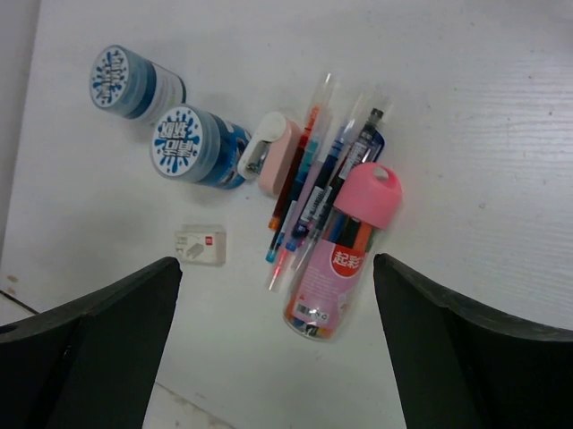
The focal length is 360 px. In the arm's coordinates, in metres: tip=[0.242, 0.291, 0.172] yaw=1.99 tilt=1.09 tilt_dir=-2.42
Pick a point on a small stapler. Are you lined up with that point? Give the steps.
Small stapler: at (273, 155)
Going straight down, the gripper lands at: (361, 263)
Gap right in the image: about -0.073 m
Gap up in the image: about 0.089 m
Image right, in the arm's axes = (cos(yaw), sin(yaw)) = (cos(1.99), sin(1.99)) = (-0.407, 0.913)
Image up, in the arm's axes = (-sin(yaw), cos(yaw)) = (-0.913, -0.407)
Move = gap right * image right + gap up * image up = -0.073 * (-0.407, 0.913) + 0.089 * (-0.913, -0.407) = (-0.052, -0.103) m
Target = tip + move = (0.242, 0.291) + (-0.052, -0.103) = (0.190, 0.188) m
Distance to move = sqrt((-0.052)^2 + (-0.103)^2) = 0.115 m
Lined up (within 0.02 m)? 0.115 >= 0.02, so no
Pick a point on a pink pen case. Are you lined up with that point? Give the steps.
Pink pen case: at (345, 255)
Going straight down, the gripper lands at: (361, 263)
Gap right in the image: about -0.010 m
Gap up in the image: about 0.005 m
Image right, in the arm's axes = (cos(yaw), sin(yaw)) = (cos(1.99), sin(1.99)) = (-0.407, 0.913)
Image up, in the arm's axes = (-sin(yaw), cos(yaw)) = (-0.913, -0.407)
Move = gap right * image right + gap up * image up = -0.010 * (-0.407, 0.913) + 0.005 * (-0.913, -0.407) = (0.000, -0.011) m
Target = tip + move = (0.242, 0.291) + (0.000, -0.011) = (0.242, 0.280) m
Distance to move = sqrt(0.000^2 + (-0.011)^2) = 0.011 m
Lined up (within 0.02 m)? 0.011 < 0.02, so yes
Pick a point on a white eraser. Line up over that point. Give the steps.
White eraser: at (201, 246)
Going straight down, the gripper lands at: (361, 263)
Gap right in the image: about -0.160 m
Gap up in the image: about 0.018 m
Image right, in the arm's axes = (cos(yaw), sin(yaw)) = (cos(1.99), sin(1.99)) = (-0.407, 0.913)
Image up, in the arm's axes = (-sin(yaw), cos(yaw)) = (-0.913, -0.407)
Move = gap right * image right + gap up * image up = -0.160 * (-0.407, 0.913) + 0.018 * (-0.913, -0.407) = (0.049, -0.153) m
Target = tip + move = (0.242, 0.291) + (0.049, -0.153) = (0.291, 0.138) m
Distance to move = sqrt(0.049^2 + (-0.153)^2) = 0.161 m
Lined up before the move (within 0.02 m)? 0.161 >= 0.02, so no
